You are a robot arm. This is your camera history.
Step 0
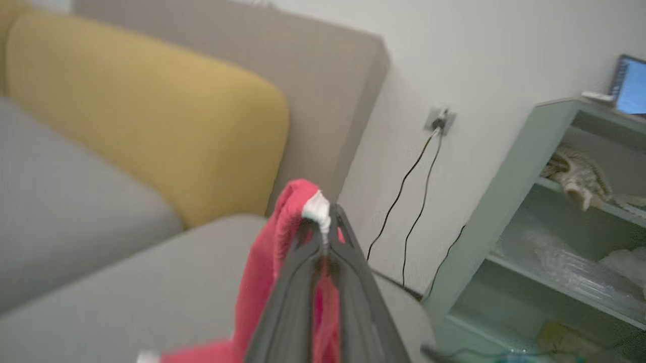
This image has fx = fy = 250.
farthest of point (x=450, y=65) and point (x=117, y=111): Point (x=450, y=65).
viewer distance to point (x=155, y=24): 86.2cm.
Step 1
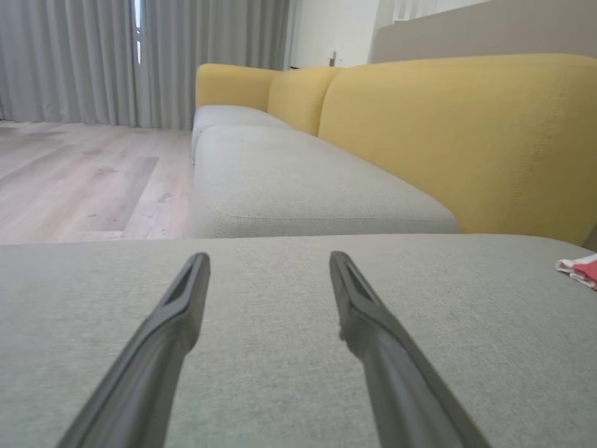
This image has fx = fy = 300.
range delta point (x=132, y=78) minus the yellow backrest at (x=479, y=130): 227.4cm.
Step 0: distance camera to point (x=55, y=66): 63.4cm.
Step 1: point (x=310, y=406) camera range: 16.5cm.
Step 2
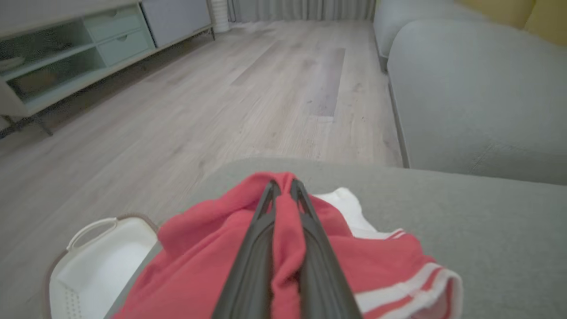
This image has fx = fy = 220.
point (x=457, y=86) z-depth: 54.0cm.
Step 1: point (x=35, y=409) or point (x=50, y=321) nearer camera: Point (x=35, y=409).
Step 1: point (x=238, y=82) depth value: 250.7cm.
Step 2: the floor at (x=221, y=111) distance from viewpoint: 121.9cm.
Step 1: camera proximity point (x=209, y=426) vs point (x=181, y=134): Point (x=209, y=426).
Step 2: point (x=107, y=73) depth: 137.2cm.
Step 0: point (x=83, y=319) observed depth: 30.0cm.
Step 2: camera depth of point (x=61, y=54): 113.8cm.
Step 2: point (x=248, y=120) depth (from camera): 112.5cm.
